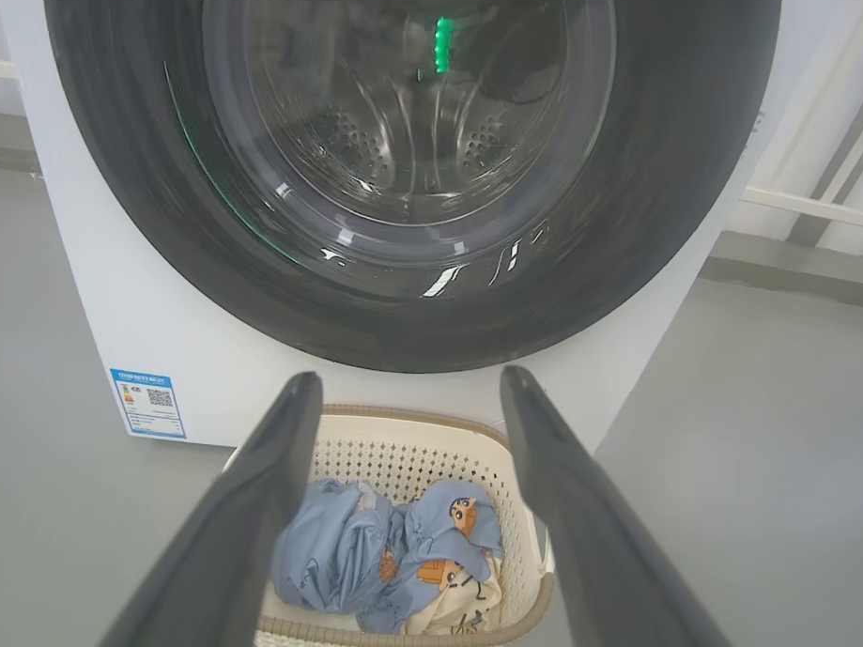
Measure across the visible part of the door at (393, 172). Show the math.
Physical span ≈ 48.1 cm
Endpoints: (100, 172), (731, 172)
Apparent span = 731 - 100 = 631 px
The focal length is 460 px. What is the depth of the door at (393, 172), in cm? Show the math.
Depth = focal length · physical span / apparent span = 460 · 48.1 / 631 = 35.1 cm
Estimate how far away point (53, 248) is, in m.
0.93
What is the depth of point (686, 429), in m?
0.80
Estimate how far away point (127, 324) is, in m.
0.48
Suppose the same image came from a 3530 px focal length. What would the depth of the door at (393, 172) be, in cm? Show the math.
Depth = focal length · physical span / apparent span = 3530 · 48.1 / 631 = 269.1 cm
